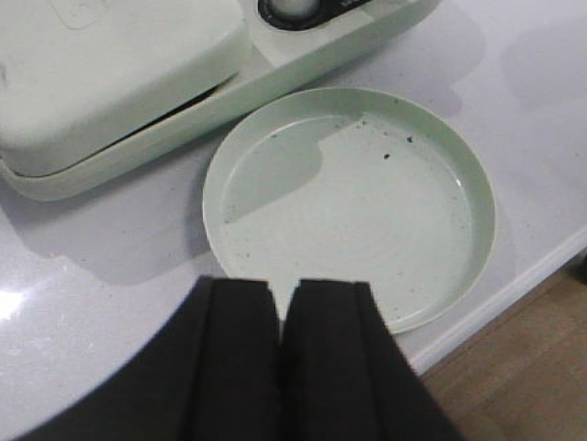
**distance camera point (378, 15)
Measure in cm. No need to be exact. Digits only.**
45

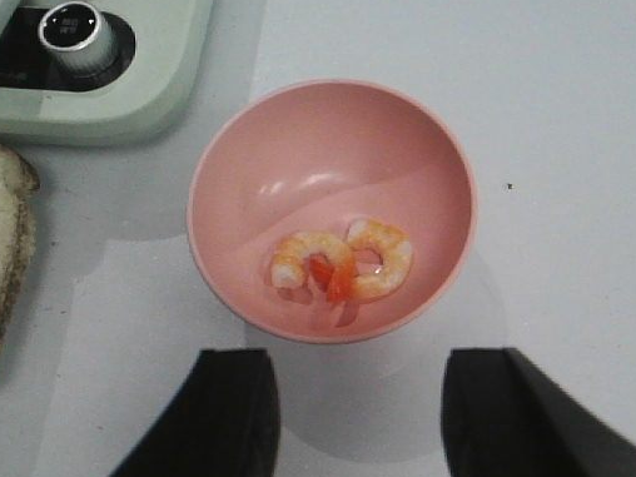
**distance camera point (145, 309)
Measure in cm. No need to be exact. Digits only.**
34

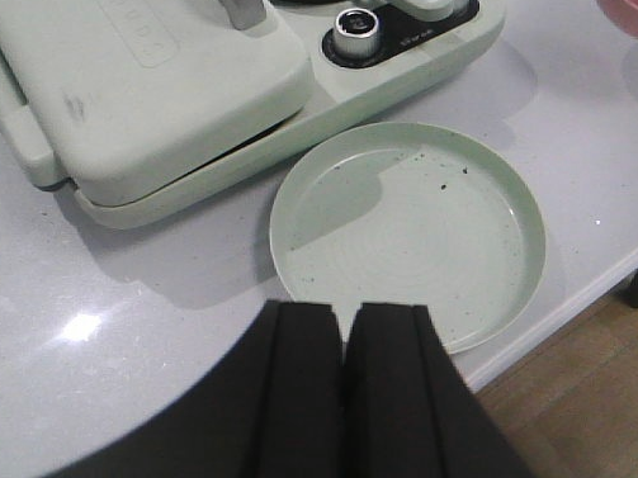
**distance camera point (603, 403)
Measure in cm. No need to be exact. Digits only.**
116

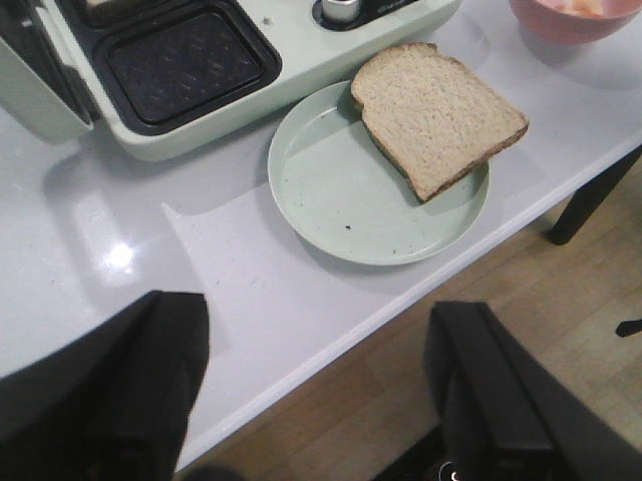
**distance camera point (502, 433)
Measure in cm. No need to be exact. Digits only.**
7

